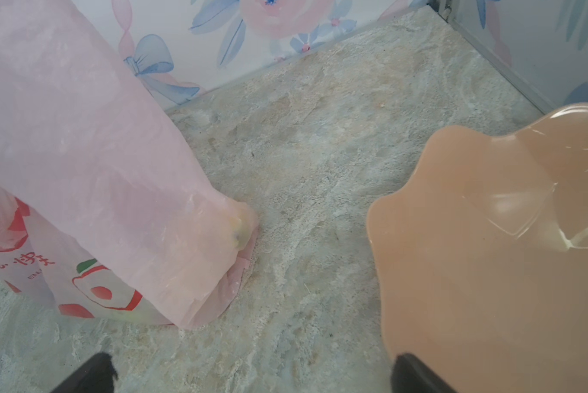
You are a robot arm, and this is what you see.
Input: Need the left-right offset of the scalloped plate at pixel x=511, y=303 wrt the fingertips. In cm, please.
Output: right 21.1
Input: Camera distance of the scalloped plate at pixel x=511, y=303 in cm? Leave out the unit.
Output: 23.2
